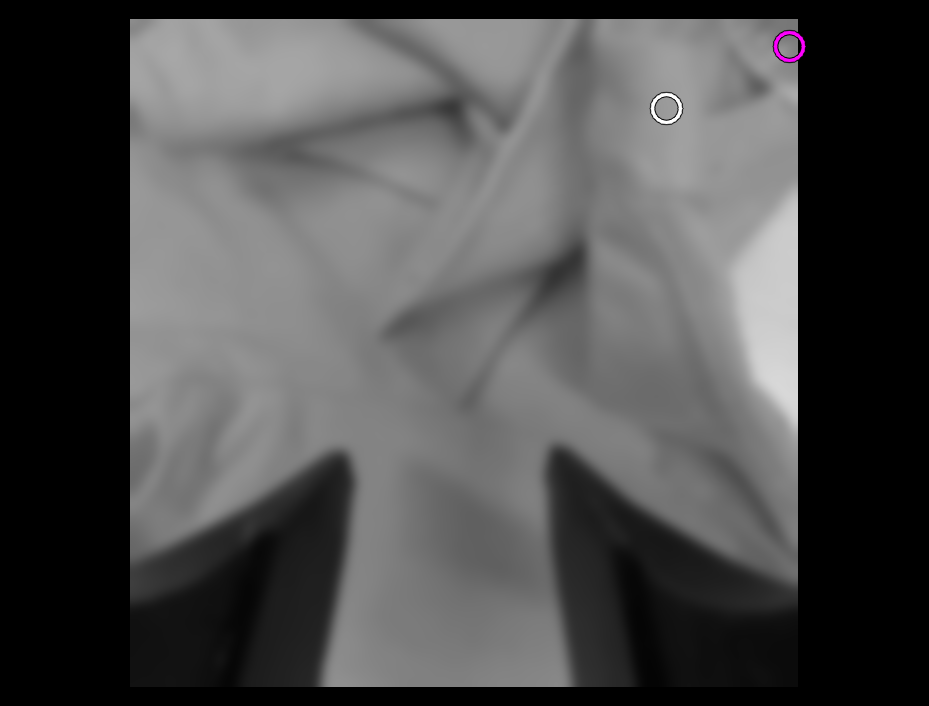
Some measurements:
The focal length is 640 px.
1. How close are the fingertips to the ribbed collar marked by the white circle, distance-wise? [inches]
Roughly 3.4 in.
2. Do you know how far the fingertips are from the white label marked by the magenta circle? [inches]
Something like 5.7 in.
